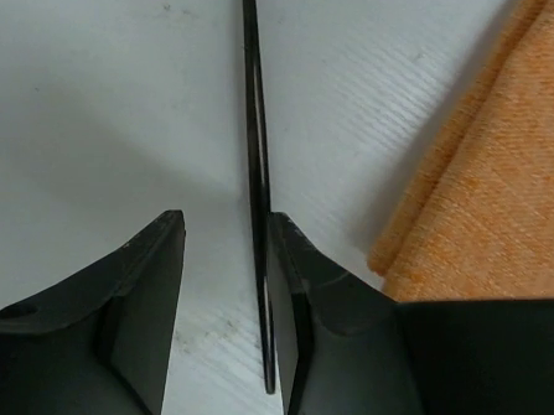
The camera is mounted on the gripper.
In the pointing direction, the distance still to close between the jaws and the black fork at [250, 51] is 0.054m.
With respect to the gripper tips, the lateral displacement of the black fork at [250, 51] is 0.006m right.
